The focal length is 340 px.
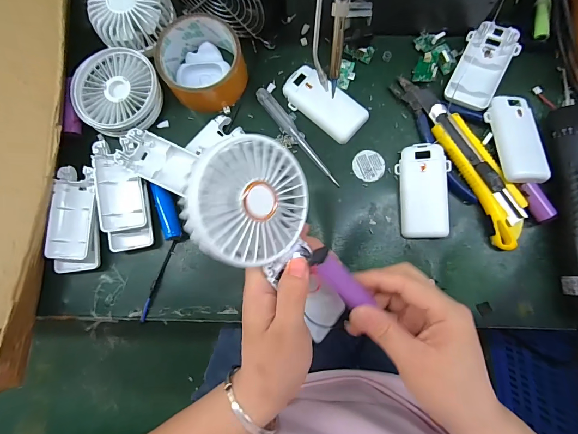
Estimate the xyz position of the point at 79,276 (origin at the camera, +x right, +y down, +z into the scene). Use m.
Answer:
(-0.221, 0.063, 0.363)

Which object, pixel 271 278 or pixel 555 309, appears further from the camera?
pixel 555 309

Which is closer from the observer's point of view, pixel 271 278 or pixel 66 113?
pixel 271 278

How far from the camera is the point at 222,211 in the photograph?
217 mm

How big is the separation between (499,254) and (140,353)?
1.11 meters

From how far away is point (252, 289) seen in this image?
262mm

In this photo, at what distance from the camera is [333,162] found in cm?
36.2

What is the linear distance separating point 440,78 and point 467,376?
293 mm

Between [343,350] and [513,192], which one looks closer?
[513,192]

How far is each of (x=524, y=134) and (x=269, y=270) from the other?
0.938 ft

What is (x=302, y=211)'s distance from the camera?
25.7 cm

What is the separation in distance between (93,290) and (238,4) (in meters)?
0.33

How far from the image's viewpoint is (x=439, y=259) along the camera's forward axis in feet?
1.13

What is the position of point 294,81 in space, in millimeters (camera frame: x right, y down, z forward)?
(6, -145, 369)

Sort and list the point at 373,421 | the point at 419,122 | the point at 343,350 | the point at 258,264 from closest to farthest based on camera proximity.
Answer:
the point at 258,264 < the point at 373,421 < the point at 419,122 < the point at 343,350

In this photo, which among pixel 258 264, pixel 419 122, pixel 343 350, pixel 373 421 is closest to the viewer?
pixel 258 264

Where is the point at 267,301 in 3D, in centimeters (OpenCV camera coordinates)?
(-1.6, 6.3, 25.5)

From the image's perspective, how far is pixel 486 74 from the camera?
35.6 centimetres

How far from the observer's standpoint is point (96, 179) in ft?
1.15

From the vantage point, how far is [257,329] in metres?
0.25

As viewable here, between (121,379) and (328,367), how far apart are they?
0.95m

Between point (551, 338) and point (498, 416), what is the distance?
706 mm

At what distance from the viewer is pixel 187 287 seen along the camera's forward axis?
360 millimetres
